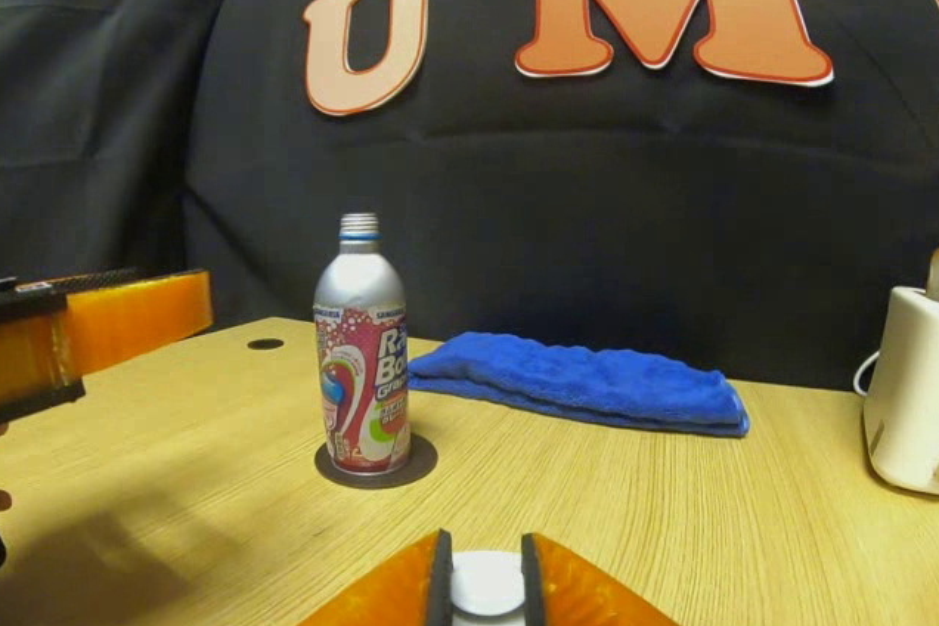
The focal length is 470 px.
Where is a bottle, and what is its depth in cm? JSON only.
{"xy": [362, 290], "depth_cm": 27.0}
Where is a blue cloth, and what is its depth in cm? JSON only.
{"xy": [631, 389], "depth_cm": 43.5}
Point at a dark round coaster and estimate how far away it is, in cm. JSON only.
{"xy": [421, 462], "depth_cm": 34.0}
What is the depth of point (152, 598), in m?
0.164
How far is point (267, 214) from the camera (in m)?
0.772
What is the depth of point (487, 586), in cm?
11.7
